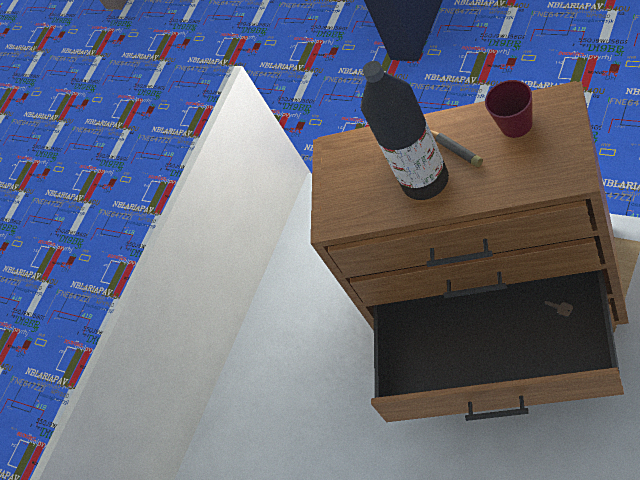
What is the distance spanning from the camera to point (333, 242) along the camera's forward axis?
5.657ft

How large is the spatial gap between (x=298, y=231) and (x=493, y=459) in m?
0.78

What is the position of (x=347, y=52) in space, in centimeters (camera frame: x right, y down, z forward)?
(10.6, -72.3, 367.2)

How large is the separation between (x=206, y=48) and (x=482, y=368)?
2475 millimetres

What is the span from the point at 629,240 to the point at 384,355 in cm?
60.5

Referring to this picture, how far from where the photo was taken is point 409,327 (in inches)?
78.28

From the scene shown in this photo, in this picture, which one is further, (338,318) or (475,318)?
(338,318)

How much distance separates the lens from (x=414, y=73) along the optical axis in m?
3.50

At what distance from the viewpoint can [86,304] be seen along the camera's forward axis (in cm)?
349.4

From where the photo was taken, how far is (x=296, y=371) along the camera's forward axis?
2.20m

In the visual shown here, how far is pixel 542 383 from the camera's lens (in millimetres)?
1722

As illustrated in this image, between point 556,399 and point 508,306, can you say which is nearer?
point 556,399

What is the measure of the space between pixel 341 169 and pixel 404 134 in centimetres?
27.6

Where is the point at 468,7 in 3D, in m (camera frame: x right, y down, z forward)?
(0.556, -0.871, 3.566)

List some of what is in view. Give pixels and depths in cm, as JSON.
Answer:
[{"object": "cup", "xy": [509, 104], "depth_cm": 169.6}]

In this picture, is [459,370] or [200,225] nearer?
[459,370]

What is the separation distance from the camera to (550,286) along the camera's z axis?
190.9 centimetres

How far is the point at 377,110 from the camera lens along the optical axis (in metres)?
1.50
